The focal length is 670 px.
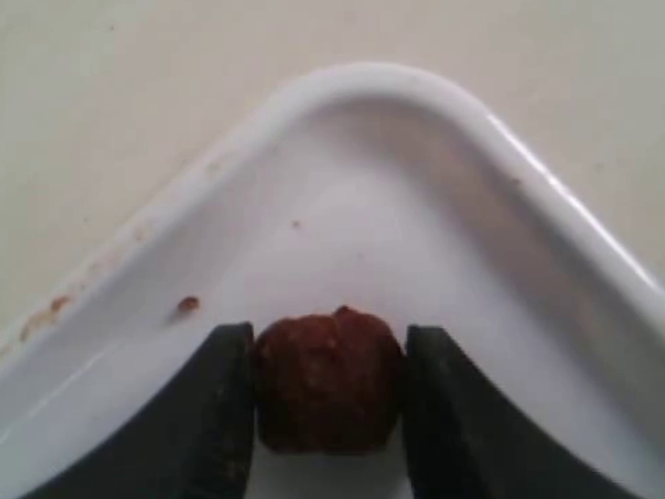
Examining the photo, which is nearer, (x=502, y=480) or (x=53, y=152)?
(x=502, y=480)

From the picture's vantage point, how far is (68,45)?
14.5 cm

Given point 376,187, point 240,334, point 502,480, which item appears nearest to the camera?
point 502,480

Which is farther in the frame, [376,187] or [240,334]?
[376,187]

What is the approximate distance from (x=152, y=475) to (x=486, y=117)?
0.084m

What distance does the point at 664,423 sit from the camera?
0.124 metres

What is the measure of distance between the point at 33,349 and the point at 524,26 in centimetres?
11.7

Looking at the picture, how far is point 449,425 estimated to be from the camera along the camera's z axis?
0.296ft

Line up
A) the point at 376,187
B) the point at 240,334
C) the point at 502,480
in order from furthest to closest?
the point at 376,187
the point at 240,334
the point at 502,480

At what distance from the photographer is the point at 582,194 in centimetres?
12.9

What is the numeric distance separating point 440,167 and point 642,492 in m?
0.069

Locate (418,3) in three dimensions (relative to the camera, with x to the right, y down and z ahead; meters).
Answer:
(0.018, -0.051, 0.135)

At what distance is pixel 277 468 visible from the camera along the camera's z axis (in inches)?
5.28

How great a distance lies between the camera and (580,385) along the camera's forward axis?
0.127m

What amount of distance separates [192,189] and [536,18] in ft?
0.252

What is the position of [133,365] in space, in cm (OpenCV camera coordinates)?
(-4.1, 2.3, 13.9)

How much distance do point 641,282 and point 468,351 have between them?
0.108 feet

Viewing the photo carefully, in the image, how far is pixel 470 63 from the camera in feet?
0.436

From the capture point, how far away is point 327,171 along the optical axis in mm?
134

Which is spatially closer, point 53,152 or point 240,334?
point 240,334

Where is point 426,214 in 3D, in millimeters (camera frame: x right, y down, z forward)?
(19, -7, 131)

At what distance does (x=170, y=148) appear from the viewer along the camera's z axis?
14.1cm
